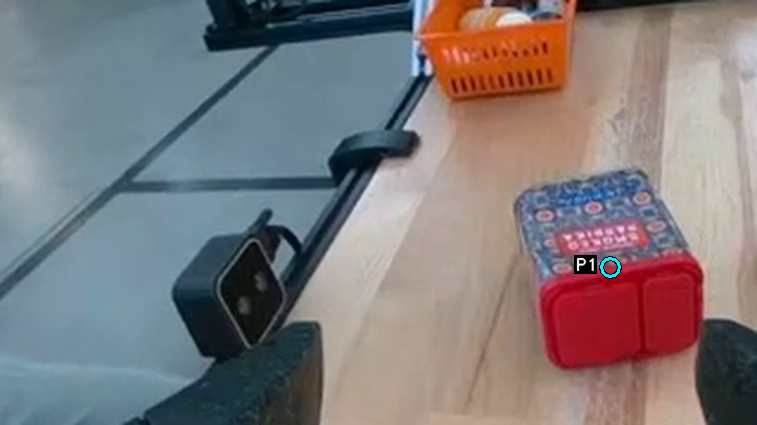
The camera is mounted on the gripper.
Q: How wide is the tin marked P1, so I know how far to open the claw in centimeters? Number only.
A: 6
